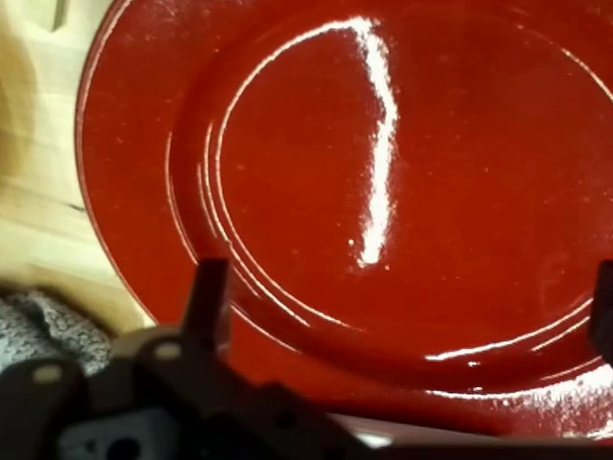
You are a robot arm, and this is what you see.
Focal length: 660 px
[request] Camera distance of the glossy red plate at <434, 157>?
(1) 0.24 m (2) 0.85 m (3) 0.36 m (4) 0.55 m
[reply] (1) 0.24 m
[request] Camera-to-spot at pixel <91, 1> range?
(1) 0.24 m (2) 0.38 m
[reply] (1) 0.24 m
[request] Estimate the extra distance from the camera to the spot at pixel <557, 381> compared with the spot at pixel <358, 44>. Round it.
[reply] 0.05 m
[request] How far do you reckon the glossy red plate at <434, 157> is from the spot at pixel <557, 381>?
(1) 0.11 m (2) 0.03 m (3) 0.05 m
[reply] (1) 0.11 m
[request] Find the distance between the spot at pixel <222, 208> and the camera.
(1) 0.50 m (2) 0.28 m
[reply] (2) 0.28 m
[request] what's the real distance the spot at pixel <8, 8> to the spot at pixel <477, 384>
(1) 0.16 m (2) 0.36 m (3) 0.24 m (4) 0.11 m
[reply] (3) 0.24 m
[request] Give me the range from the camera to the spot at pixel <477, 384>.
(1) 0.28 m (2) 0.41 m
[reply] (1) 0.28 m
